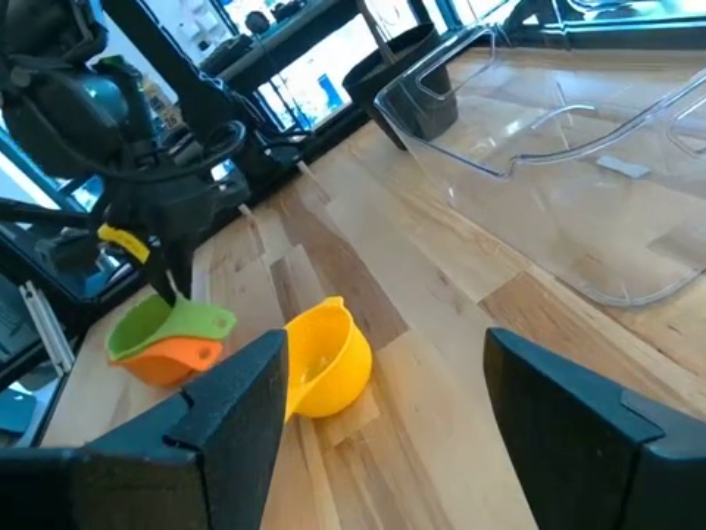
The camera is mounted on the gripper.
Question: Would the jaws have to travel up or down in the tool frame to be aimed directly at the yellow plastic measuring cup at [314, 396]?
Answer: Down.

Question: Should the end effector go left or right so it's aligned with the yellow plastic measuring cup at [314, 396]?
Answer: Left.

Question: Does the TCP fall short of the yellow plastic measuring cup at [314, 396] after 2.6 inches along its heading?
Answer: Yep.

